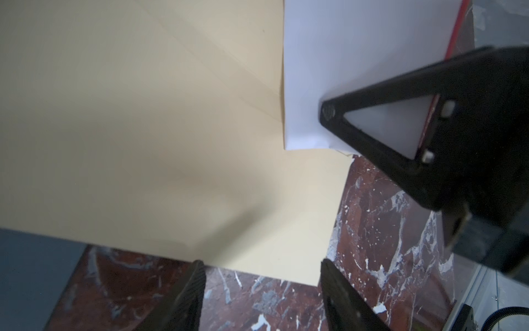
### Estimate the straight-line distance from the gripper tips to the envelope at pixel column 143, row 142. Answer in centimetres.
About 8.4 cm

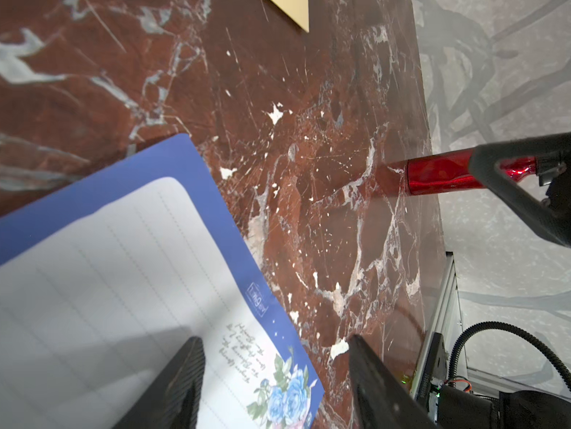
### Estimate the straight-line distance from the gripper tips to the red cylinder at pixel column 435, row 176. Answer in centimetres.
About 30.3 cm

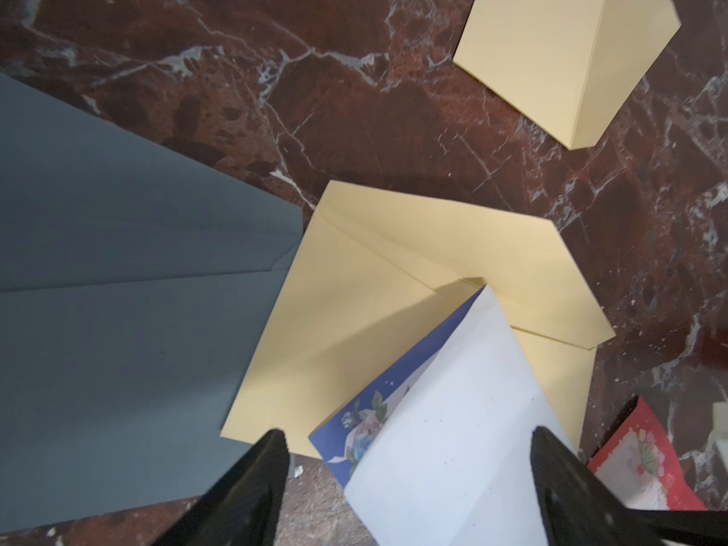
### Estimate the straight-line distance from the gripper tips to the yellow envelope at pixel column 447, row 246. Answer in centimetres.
About 11.0 cm

